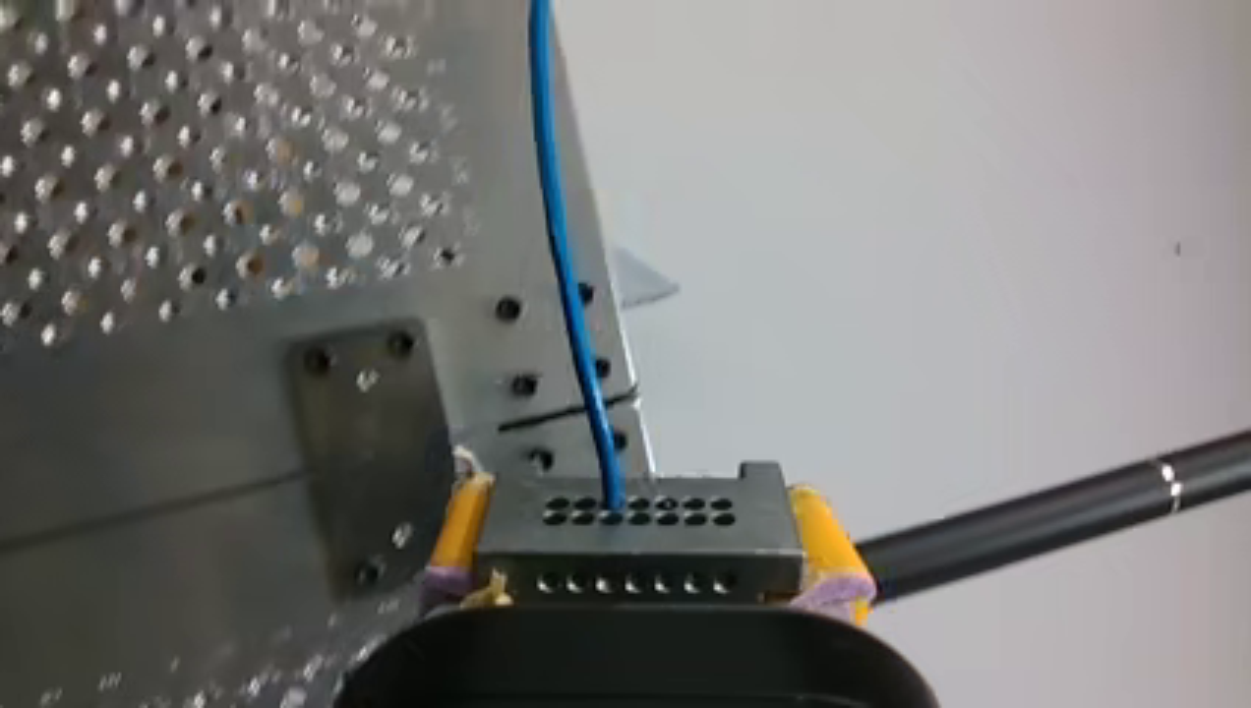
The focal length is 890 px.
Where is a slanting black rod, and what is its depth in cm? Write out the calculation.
Position in the image: (1034, 517)
Opposite edges: (1054, 488), (1070, 545)
Apparent size = sqrt((1070 - 1054)^2 + (545 - 488)^2) = 59 px
Actual size ≈ 2.7 cm
Depth = focal length * actual size / apparent size = 890 * 2.7 / 59 = 40.7 cm
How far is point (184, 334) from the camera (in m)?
0.330
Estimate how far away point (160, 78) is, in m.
0.329
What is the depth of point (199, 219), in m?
0.331
